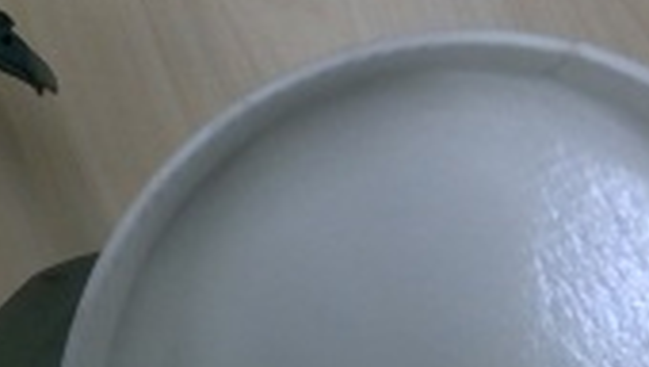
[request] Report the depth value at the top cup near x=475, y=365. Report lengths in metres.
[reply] 0.075 meters.
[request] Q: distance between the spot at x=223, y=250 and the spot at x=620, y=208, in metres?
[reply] 0.038 meters.
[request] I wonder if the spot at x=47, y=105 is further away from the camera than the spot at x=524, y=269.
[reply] Yep.
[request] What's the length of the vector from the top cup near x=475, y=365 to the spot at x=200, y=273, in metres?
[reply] 0.027 meters.
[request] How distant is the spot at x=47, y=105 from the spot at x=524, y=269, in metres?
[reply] 0.281 meters.
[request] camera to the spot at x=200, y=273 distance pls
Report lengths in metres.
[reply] 0.080 meters.
